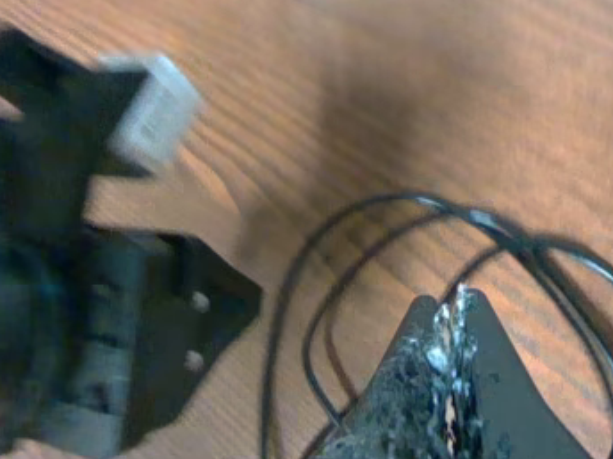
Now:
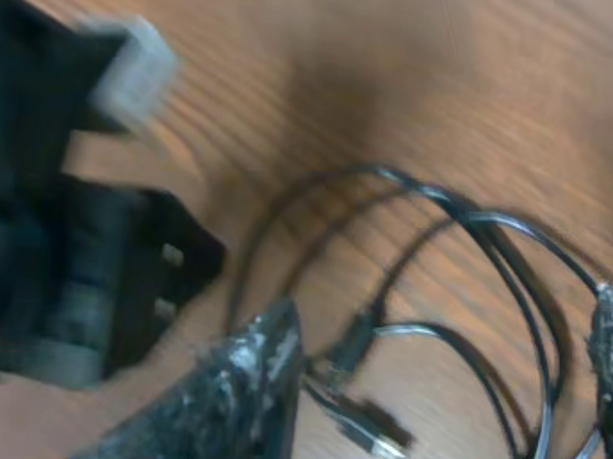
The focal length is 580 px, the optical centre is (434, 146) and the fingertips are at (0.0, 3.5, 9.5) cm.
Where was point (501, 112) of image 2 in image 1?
[547, 127]
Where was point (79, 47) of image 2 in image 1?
[97, 87]
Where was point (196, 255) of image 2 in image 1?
[226, 299]
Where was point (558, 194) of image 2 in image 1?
out of view
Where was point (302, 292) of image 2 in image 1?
[340, 328]
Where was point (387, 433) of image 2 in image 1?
out of view
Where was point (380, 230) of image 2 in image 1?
[422, 259]
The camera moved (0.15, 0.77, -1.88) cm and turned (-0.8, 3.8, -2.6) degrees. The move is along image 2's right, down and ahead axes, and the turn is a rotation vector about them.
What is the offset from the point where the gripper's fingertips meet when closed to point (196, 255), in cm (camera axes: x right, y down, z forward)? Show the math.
Same point in image 1: (226, 299)
Lens distortion: small
Without the rotation = (226, 299) rotated by (0.8, -3.8, 2.6) degrees = (176, 284)
Disparity in y = 284 - 255 = 29 px
Pixels from centre = 284 - 146 = 138 px
Depth = (focal length × move down - pixels from centre × move ahead) / disparity = (580 × 0.77 - 138 × (-1.88)) / 29 = (446.6 - (-259.44)) / 29 = 706.04 / 29 = 24.3 cm
Right of the camera = (x - centre x) × depth / focal length = (196 - 434) × 24.3 / 580 = -10.0 cm
Down from the camera = (y - centre y) × depth / focal length = (255 - 146) × 24.3 / 580 = 4.6 cm
Offset = (right, down, depth) - fingertips = (-10.0, 4.6, 24.3) - (0.0, 3.5, 9.5) = (-10.0, 1.1, 14.8) cm
Between the fingers? no
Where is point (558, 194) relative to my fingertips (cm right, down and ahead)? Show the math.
Same point in image 1: out of view, so can't triangulate
Estimated depth ≈ 32.6 cm
Right of the camera = (x - centre x) × depth / focal length = (558 - 434) × 32.6 / 580 = 7.0 cm
Down from the camera = (y - centre y) × depth / focal length = (194 - 146) × 32.6 / 580 = 2.7 cm
Offset = (right, down, depth) - fingertips = (7.0, 2.7, 32.6) - (0.0, 3.5, 9.5) = (7.0, -0.8, 23.1) cm
Between the fingers? no
